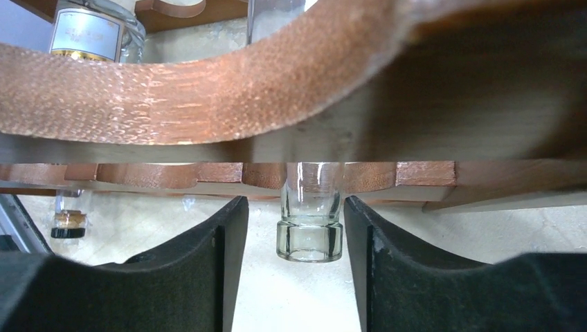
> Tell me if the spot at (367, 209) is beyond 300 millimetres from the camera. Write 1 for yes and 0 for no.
0
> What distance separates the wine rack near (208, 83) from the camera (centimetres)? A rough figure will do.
The wine rack near (208, 83) sits about 5 centimetres away.
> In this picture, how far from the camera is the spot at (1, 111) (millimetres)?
Looks like 47 millimetres.
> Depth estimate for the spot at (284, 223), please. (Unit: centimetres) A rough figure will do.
Roughly 13 centimetres.
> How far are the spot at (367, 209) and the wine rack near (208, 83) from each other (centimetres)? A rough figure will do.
roughly 9 centimetres
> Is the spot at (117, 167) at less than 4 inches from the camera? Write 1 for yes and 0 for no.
0
